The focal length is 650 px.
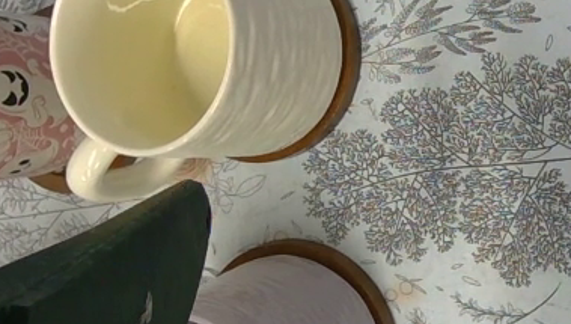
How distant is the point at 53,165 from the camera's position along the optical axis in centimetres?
36.1

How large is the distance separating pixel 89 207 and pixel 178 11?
140 millimetres

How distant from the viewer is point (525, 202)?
0.942 feet

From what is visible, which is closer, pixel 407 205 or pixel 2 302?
pixel 2 302

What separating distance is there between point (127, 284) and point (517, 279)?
226mm

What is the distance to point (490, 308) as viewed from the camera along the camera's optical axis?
0.984ft

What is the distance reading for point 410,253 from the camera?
1.039ft

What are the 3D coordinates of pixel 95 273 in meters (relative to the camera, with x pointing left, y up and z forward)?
(0.027, -0.016, 0.102)

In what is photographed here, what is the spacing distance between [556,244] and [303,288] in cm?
11.6

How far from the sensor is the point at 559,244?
0.923 feet

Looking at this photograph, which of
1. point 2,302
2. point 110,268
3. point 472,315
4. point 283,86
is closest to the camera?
point 2,302

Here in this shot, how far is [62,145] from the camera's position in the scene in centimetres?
35.2

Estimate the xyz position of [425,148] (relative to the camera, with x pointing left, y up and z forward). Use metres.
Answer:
(-0.068, 0.006, 0.308)

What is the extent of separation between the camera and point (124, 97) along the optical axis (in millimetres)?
301

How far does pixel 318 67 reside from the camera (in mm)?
289

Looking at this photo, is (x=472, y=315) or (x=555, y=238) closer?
(x=555, y=238)

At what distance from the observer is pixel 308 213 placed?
342mm

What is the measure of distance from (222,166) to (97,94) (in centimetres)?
9.2

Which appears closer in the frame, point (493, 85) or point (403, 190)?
point (493, 85)

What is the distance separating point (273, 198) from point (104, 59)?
0.360ft

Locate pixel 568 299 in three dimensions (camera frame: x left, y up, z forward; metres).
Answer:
(-0.127, -0.062, 0.282)

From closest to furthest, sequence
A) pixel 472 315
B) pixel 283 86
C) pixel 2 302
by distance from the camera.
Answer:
pixel 2 302 → pixel 283 86 → pixel 472 315
